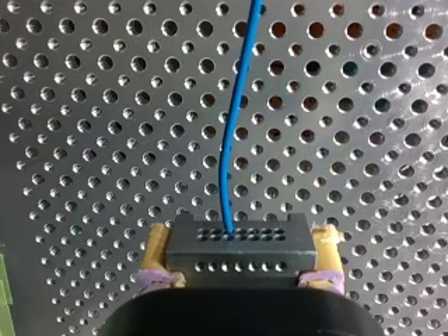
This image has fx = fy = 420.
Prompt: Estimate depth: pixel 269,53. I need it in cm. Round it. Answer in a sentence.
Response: From the look of it, pixel 269,53 is 24 cm from the camera.

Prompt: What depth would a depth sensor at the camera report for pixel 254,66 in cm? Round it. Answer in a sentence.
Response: Seen from the camera, pixel 254,66 lies at a depth of 25 cm.

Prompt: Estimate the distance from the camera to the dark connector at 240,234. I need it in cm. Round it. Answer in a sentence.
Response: The range from the camera to the dark connector at 240,234 is 11 cm.

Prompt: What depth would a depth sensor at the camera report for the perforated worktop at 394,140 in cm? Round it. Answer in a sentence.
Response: Seen from the camera, the perforated worktop at 394,140 lies at a depth of 25 cm.

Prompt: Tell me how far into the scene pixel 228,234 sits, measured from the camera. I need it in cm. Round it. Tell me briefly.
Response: Measured from the camera, pixel 228,234 is 11 cm away.

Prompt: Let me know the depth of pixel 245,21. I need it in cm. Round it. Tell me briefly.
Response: The camera's distance to pixel 245,21 comes out to 24 cm.

